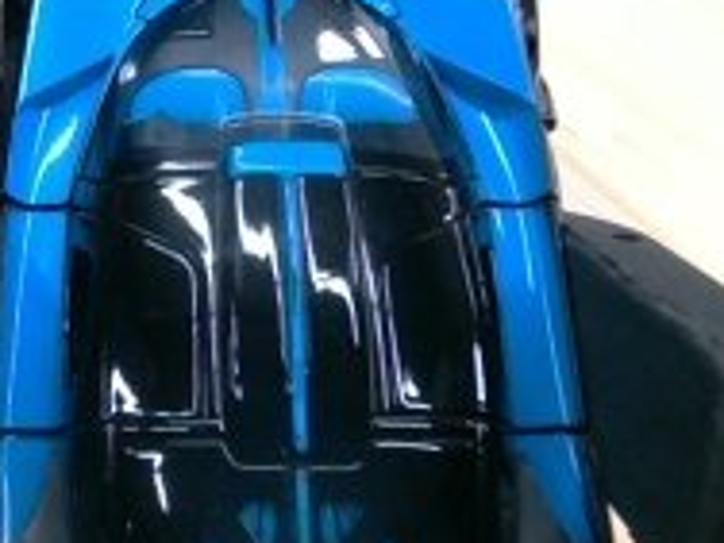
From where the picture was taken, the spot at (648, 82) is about 28.2 centimeters away.
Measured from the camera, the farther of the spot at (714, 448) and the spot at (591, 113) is the spot at (591, 113).
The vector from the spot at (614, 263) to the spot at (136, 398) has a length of 4.7 centimeters.
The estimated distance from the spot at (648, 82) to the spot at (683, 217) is 4.9 centimeters.
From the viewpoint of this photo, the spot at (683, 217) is 25.9 centimeters away.
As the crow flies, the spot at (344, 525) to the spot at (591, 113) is 21.8 centimeters.
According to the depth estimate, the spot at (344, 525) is 7.6 centimeters from the camera.
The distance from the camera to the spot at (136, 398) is 7.5 centimeters.
